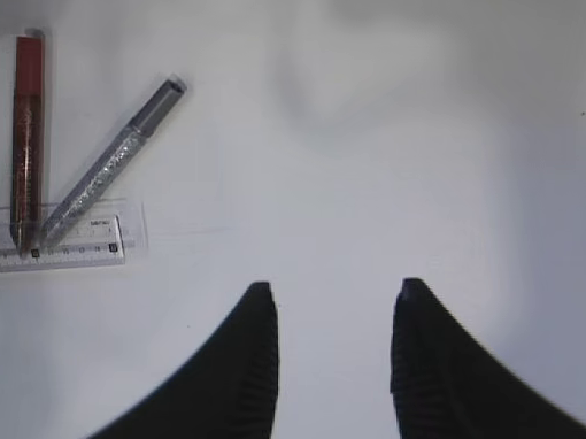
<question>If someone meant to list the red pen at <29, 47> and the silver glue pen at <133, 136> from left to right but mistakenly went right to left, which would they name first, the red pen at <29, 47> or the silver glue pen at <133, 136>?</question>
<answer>the silver glue pen</answer>
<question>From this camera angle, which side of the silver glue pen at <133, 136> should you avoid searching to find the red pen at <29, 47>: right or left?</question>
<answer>right</answer>
